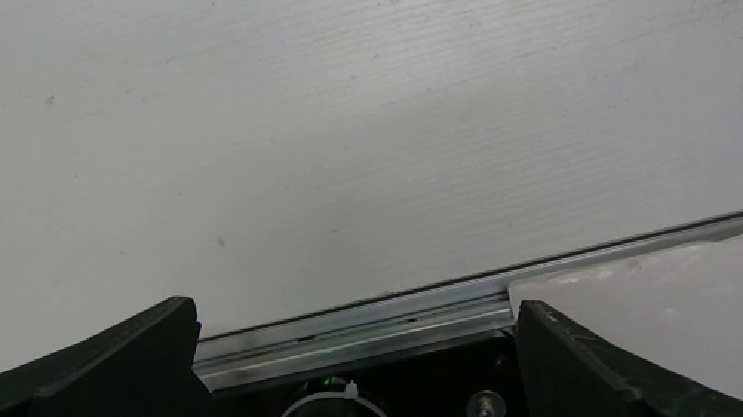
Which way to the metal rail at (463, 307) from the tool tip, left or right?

Right

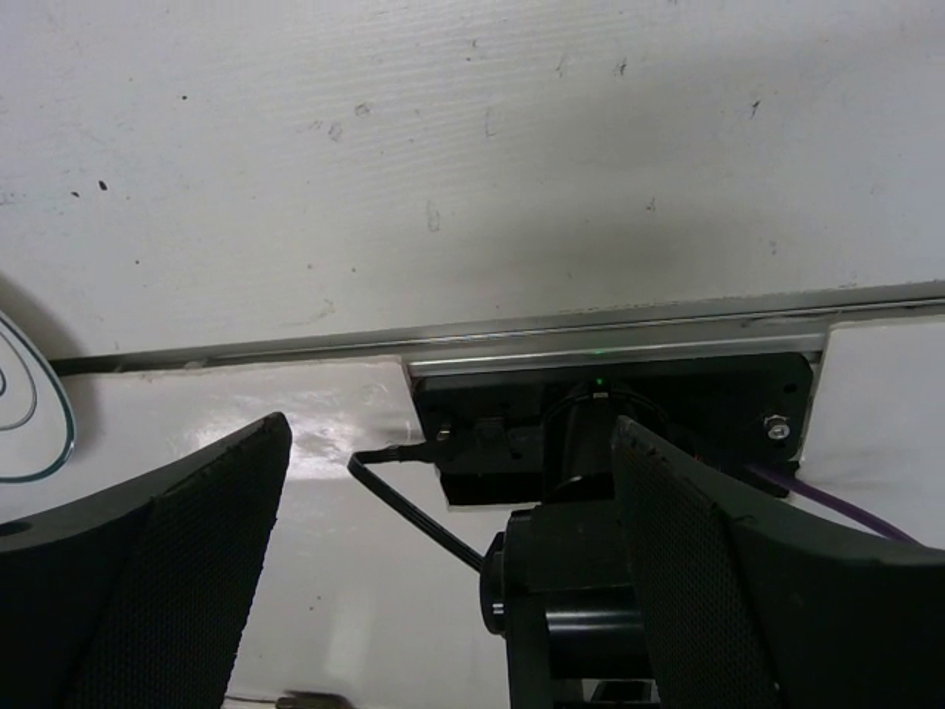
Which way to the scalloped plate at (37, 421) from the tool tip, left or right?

Left

